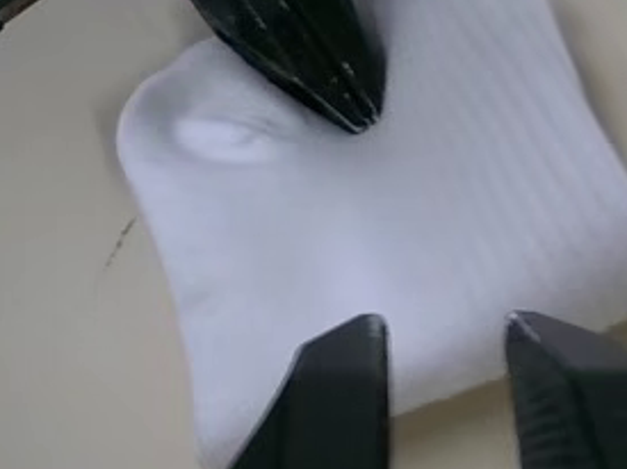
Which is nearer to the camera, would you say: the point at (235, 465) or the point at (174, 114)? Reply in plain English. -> The point at (235, 465).
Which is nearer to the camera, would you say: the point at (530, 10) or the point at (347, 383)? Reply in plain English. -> The point at (347, 383).
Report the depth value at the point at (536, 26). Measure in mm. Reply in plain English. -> Roughly 173 mm from the viewpoint.
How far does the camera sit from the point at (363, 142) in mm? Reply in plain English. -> The point at (363, 142) sits about 185 mm away.
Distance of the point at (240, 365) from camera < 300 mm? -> Yes
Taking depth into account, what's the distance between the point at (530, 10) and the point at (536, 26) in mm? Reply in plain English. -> It's about 5 mm.
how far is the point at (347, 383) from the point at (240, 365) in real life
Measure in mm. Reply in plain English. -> Looks like 86 mm.
